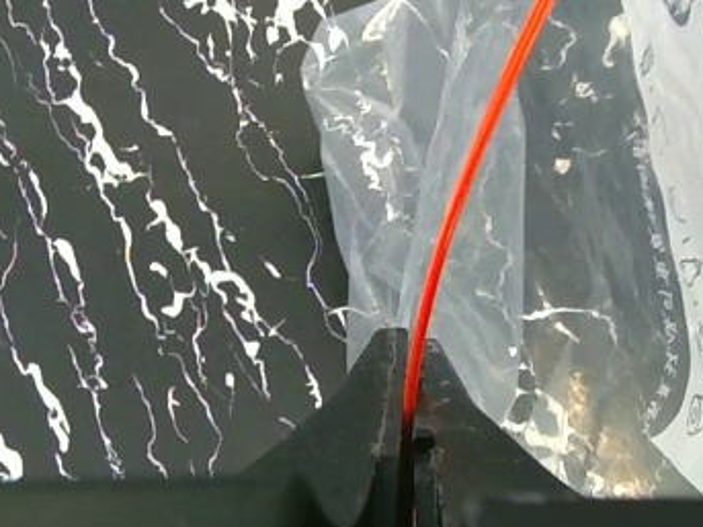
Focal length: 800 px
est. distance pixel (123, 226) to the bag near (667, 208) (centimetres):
27.1
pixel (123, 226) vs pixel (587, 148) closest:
pixel (587, 148)
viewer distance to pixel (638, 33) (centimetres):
27.3
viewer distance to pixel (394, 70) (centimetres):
32.6
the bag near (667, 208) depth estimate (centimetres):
27.4
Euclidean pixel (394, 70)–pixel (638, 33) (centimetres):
9.9
